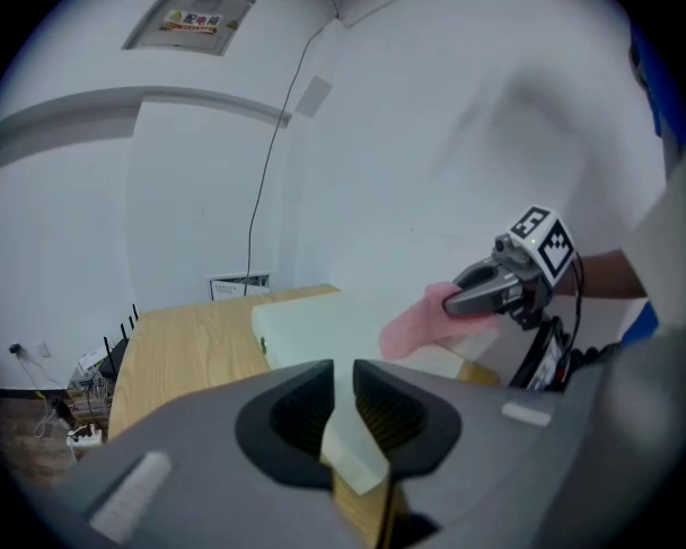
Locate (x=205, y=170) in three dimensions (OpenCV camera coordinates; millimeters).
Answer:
(-545, -419, 507)

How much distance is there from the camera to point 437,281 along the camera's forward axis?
37.4cm

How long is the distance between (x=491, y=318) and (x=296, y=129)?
982 mm

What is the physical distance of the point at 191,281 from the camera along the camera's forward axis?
59.6 centimetres

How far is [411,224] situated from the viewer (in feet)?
1.354

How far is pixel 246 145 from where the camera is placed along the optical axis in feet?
1.877

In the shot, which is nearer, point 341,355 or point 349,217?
point 341,355

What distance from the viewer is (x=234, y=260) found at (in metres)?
0.700

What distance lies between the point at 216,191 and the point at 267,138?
0.336m

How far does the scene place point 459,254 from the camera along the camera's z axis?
0.334 meters

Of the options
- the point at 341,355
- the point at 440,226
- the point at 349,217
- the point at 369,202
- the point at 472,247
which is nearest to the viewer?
the point at 341,355

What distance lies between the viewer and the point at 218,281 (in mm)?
671

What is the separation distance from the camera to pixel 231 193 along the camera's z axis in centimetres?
60.5

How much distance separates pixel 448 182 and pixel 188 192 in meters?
0.871

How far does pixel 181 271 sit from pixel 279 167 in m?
0.635

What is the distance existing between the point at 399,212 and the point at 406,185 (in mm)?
76

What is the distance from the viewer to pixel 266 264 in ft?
2.655

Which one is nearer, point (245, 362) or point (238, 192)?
point (245, 362)

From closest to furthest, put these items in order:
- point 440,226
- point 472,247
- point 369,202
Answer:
point 472,247 < point 440,226 < point 369,202

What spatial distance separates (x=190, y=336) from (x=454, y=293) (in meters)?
0.469

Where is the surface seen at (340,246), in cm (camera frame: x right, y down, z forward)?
(-1.0, -10.3, 61.3)

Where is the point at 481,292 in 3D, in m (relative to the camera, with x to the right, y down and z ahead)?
(0.174, 0.022, 0.180)

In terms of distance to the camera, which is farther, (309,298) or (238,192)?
(238,192)
